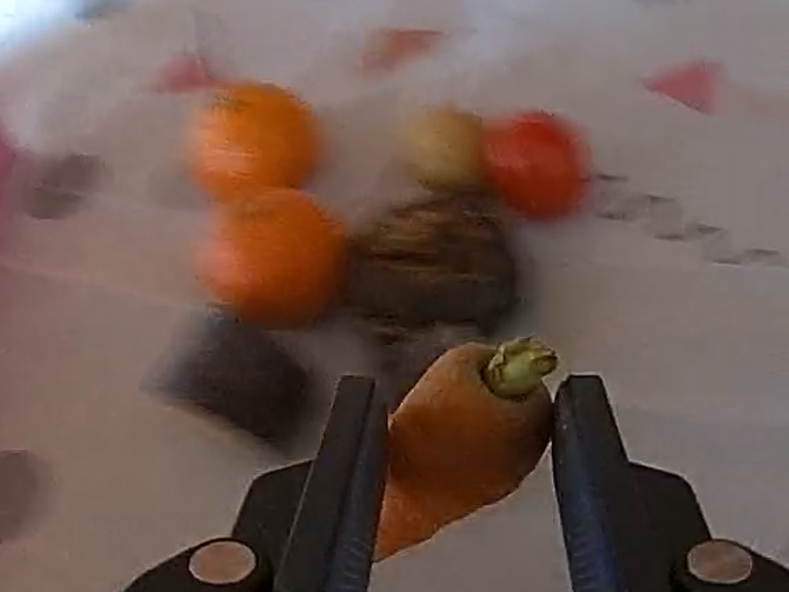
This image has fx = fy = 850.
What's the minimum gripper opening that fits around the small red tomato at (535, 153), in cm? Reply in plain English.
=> To fit around the small red tomato at (535, 153), the fingers should spread 2.8 centimetres.
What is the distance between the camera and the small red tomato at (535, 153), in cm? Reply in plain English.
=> From the viewpoint of this photo, the small red tomato at (535, 153) is 22.7 centimetres away.
